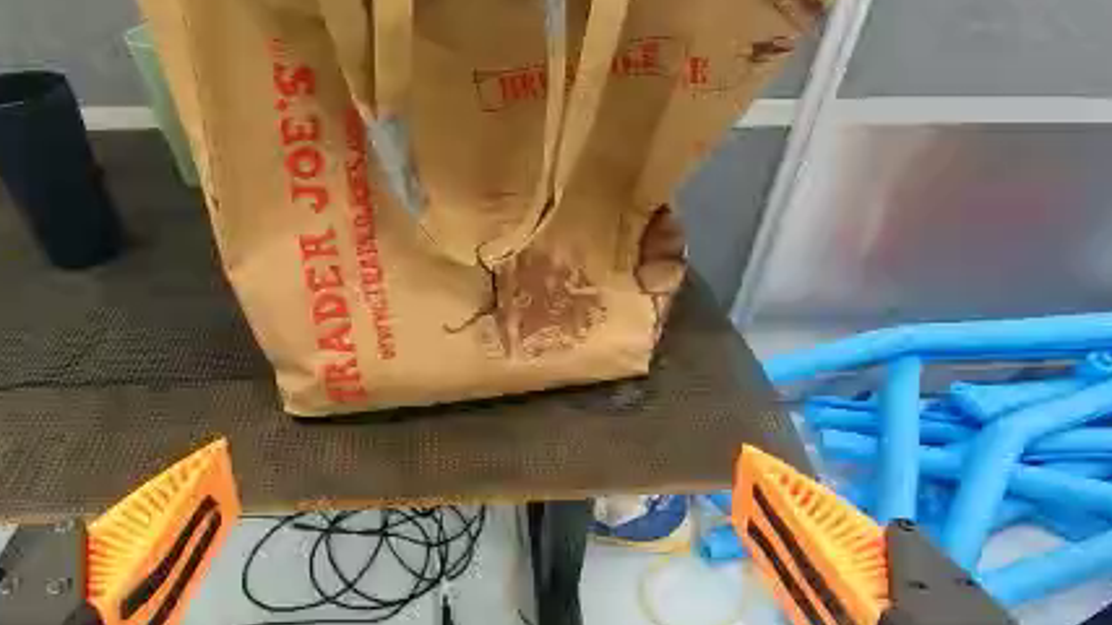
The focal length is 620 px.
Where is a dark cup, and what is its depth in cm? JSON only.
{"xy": [24, 118], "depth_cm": 51.0}
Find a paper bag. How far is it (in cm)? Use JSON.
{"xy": [446, 139], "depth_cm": 39.1}
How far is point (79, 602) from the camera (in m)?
0.116
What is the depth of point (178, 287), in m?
0.579
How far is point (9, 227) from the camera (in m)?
0.660
